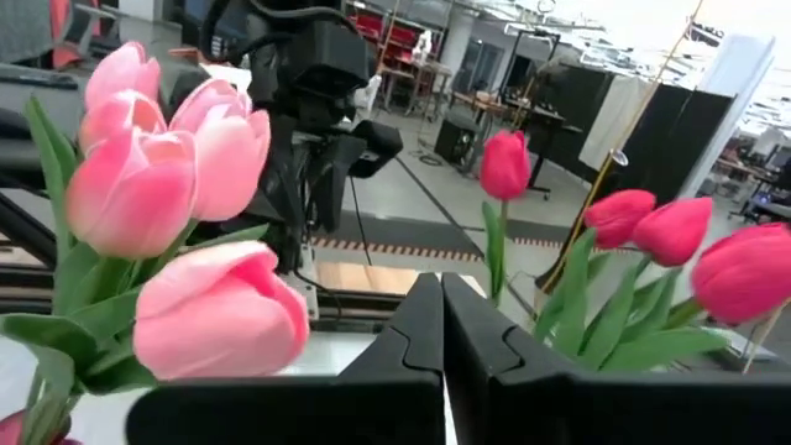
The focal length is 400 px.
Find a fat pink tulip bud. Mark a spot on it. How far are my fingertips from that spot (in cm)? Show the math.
Where the fingertips would meet: at (440, 292), depth ≈ 10.9 cm
Fat pink tulip bud: at (613, 215), depth ≈ 25.5 cm
Ahead = object depth - fingertip depth = 25.5 - 10.9 = 14.6 cm
Right of the fingertips ≈ 12.5 cm
Down from the fingertips ≈ -2.4 cm
Straight-line distance = √(ahead² + right² + down²) = √(14.6² + 12.5² + (-2.4)²) = 19.4 cm
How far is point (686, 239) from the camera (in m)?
0.22
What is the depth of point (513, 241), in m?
3.14
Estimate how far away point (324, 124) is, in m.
0.32
